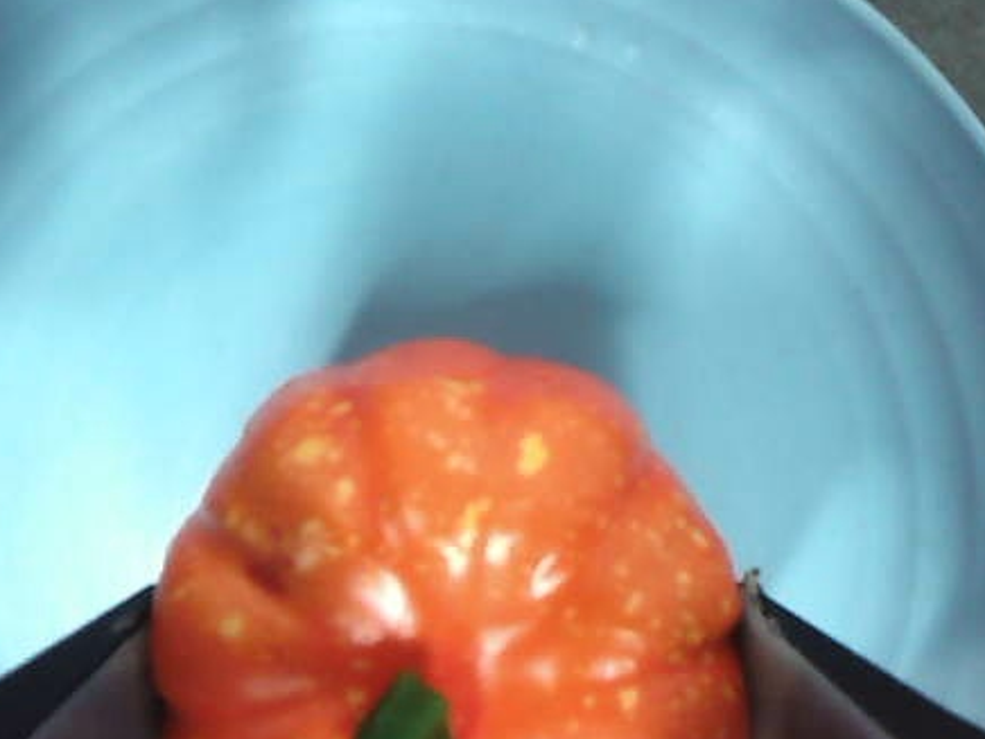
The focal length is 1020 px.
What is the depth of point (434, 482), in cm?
11.5
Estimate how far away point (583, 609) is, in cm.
11.5
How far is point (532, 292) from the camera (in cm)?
16.5
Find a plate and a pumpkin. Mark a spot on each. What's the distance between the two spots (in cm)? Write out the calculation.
Plate: pixel (389, 150), depth ≈ 16.3 cm
Pumpkin: pixel (457, 557), depth ≈ 11.2 cm
Difference across the image ≈ 5.9 cm
Depth difference = 16.3 - 11.2 = 5.1 cm
Distance = √(difference across the image² + depth difference²) = √(5.9² + 5.1²) = 7.8 cm
